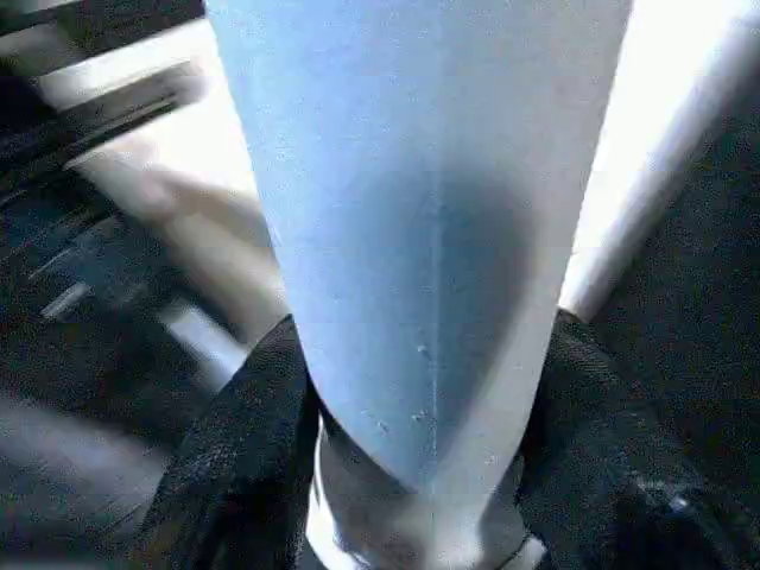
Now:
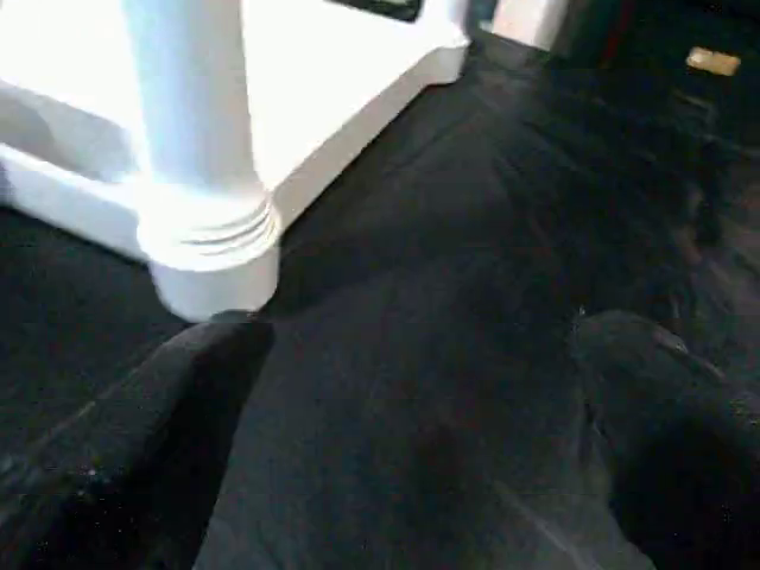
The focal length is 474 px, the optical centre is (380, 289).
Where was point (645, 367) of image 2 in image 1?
on the gripper
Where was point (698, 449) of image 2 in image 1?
on the gripper
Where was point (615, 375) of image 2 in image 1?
on the gripper
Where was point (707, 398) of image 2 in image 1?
on the gripper
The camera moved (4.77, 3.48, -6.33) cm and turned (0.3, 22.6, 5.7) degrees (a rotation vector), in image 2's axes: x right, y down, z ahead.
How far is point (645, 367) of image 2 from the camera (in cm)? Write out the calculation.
Match in image 1: it moves with the camera, so can't triangulate
Estimated depth ≈ 7.5 cm
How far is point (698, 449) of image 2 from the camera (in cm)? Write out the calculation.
Match in image 1: it moves with the camera, so can't triangulate
Estimated depth ≈ 6.5 cm
